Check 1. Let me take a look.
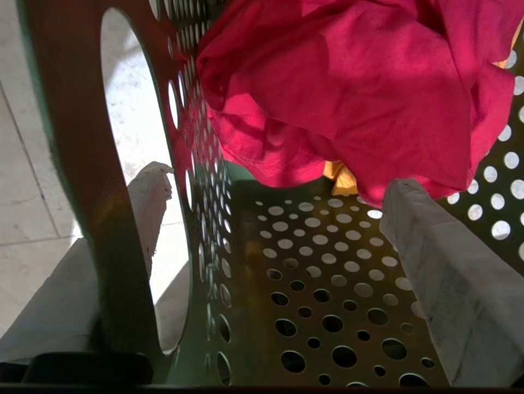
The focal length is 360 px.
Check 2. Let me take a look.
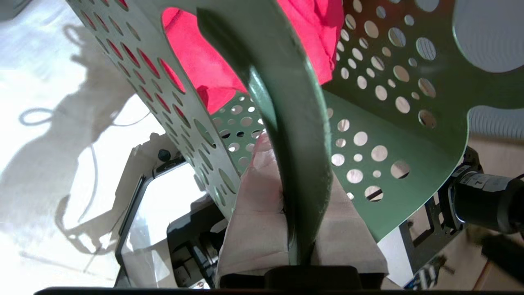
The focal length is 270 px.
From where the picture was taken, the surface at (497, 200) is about 0.373 m away.
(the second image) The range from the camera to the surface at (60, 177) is 0.527 m.
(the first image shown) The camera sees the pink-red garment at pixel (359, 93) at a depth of 0.231 m.
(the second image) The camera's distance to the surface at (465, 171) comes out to 0.437 m.
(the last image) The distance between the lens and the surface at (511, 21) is 0.637 m.
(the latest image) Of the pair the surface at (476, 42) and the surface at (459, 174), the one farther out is the surface at (476, 42).
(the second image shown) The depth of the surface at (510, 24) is 0.642 m.
